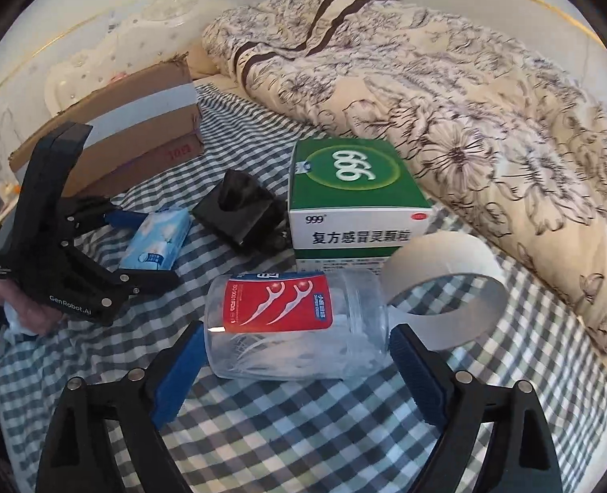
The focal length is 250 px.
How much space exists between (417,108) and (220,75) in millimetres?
827

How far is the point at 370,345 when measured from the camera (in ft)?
0.343

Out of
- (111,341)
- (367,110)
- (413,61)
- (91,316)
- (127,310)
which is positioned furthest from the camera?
(413,61)

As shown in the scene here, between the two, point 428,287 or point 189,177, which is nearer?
point 428,287

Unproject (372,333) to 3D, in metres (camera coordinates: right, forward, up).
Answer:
(0.032, 0.106, -0.040)

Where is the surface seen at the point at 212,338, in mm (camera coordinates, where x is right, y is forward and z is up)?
(-43, 105, -43)

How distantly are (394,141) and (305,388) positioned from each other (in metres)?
0.256

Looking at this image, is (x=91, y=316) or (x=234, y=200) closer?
(x=91, y=316)

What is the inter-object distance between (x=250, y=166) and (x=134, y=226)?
0.154 meters

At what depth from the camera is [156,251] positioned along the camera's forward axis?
174 mm

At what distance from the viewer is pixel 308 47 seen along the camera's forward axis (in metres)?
0.540

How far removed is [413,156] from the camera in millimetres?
235

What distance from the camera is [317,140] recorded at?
0.174 m

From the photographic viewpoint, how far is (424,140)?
0.729 ft

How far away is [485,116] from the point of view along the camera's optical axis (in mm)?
207

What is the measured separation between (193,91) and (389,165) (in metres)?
0.265

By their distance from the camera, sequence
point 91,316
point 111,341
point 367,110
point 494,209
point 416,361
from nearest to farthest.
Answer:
1. point 416,361
2. point 91,316
3. point 111,341
4. point 494,209
5. point 367,110

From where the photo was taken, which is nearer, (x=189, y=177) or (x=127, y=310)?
(x=127, y=310)

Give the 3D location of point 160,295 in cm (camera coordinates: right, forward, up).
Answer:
(-11.6, 17.4, -3.9)

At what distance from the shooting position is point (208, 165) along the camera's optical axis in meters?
0.298

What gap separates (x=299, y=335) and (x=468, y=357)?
4.91 inches

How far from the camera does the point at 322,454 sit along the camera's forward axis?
0.103 meters

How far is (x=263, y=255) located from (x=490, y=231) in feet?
0.705
